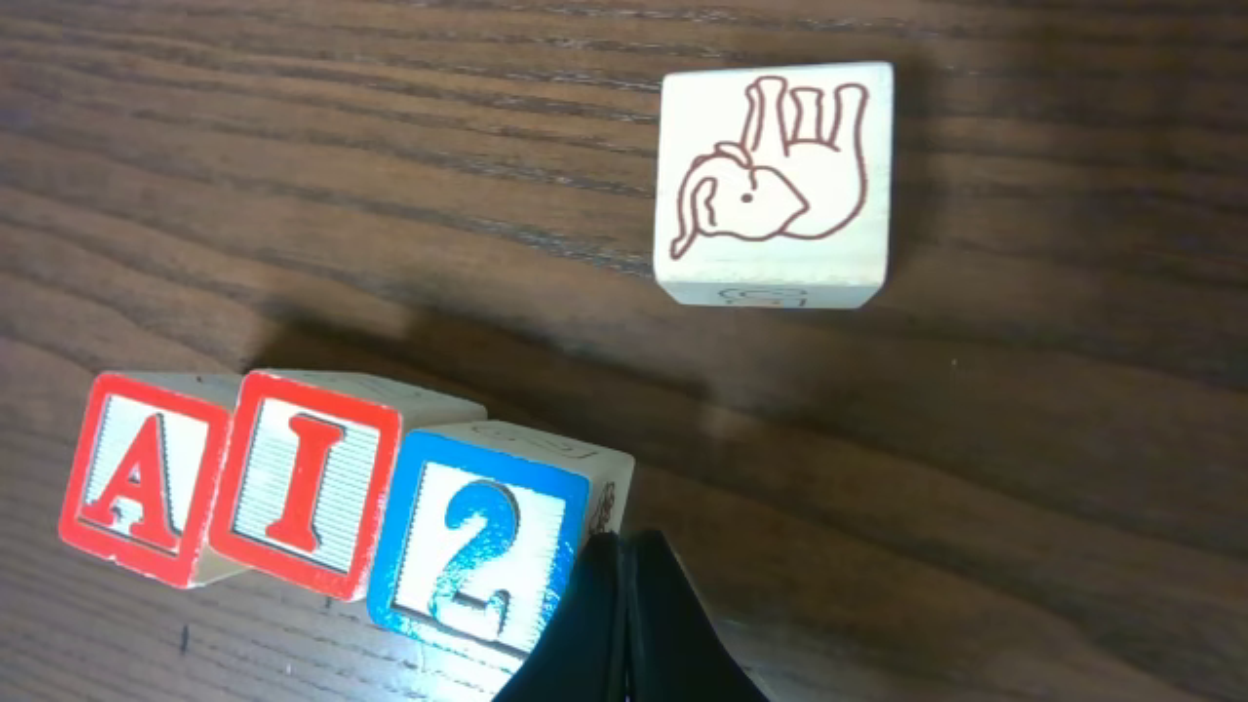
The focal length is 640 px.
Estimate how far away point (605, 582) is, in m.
0.08
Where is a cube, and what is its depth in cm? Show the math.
Position in the image: (777, 133)
Opposite edges: (658, 180), (890, 186)
Size in pixels = √((890 - 658)² + (186 - 180)²) = 232 px
Real size ≈ 3.0 cm
Depth = focal length · real size / size in pixels = 640 · 3.0 / 232 = 8.3 cm
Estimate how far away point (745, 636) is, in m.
0.11
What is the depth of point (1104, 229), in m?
0.10
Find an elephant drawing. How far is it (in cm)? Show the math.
Position in the image: (773, 186)
Opposite edges: (690, 167), (864, 170)
Size in pixels = √((864 - 690)² + (170 - 167)²) = 174 px
Real size ≈ 2.2 cm
Depth = focal length · real size / size in pixels = 640 · 2.2 / 174 = 8.1 cm
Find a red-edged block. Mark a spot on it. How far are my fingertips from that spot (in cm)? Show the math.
Where the fingertips would meet: pixel (616, 580), depth ≈ 9.5 cm
Red-edged block: pixel (141, 494), depth ≈ 10.7 cm
Forward = object depth - fingertip depth = 10.7 - 9.5 = 1.2 cm
Right of the fingertips ≈ -8.1 cm
Down from the fingertips ≈ -1.0 cm
Straight-line distance = √(forward² + right² + down²) = √(1.2² + (-8.1)² + (-1.0)²) = 8.2 cm
